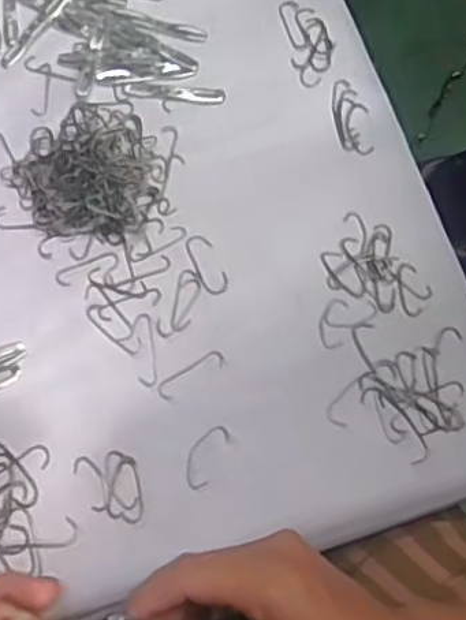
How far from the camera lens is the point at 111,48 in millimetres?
522

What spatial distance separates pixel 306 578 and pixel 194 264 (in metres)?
0.21

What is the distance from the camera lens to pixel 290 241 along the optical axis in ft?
1.63

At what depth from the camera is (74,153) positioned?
1.593ft

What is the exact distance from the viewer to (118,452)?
45.1 cm

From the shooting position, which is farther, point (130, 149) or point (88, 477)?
point (130, 149)

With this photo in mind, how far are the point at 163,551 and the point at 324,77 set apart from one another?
0.33m

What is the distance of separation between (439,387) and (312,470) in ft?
0.30

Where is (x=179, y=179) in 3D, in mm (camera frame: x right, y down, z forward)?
(-36, -87, 501)

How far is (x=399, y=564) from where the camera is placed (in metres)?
0.51

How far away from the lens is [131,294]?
18.82 inches

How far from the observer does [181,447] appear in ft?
1.49

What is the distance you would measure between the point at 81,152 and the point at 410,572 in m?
0.34

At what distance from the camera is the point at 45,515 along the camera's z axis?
440mm

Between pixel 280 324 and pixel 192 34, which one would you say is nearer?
pixel 280 324

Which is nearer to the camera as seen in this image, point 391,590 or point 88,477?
point 88,477

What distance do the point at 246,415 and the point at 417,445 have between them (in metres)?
0.10

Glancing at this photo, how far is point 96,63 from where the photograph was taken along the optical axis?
1.701ft

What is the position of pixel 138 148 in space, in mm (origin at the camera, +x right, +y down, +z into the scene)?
(-64, -109, 501)

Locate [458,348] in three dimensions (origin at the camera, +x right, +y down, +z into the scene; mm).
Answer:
(136, 22, 477)

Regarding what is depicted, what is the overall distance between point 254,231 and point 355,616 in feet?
0.78
